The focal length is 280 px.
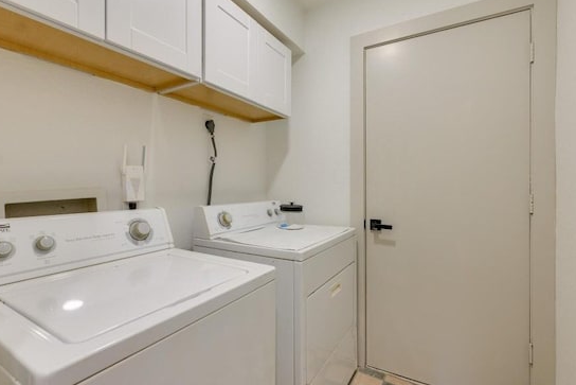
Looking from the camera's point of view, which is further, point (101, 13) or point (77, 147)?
point (77, 147)

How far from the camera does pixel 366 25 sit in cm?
183

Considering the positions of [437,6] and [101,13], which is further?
[437,6]

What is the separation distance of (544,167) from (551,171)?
0.03 metres

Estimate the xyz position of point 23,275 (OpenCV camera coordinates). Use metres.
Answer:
(-0.75, 0.23, 0.82)

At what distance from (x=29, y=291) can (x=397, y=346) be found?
1828mm

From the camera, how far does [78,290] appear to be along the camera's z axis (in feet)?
2.51

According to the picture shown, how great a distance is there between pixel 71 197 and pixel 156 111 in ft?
1.83

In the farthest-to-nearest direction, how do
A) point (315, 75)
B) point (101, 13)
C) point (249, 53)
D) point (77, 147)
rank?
point (315, 75) → point (249, 53) → point (77, 147) → point (101, 13)

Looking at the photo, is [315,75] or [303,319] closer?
[303,319]

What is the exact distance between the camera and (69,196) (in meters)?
1.09

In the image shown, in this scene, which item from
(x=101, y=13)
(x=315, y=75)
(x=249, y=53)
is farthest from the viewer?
(x=315, y=75)

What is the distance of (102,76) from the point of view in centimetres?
119

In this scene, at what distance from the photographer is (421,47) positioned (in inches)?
65.4

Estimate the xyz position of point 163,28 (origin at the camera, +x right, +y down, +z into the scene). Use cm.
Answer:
(-48, -63, 108)

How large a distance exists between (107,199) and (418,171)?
1.63m

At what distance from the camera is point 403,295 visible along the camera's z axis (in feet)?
5.70

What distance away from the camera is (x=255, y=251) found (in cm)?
124

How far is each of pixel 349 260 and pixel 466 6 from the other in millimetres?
1564

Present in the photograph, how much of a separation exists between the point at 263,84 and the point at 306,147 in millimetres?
589

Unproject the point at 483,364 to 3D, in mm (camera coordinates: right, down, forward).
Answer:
(1062, 930, 1536)

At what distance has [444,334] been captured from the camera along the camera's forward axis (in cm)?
163

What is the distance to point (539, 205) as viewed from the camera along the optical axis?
4.53ft
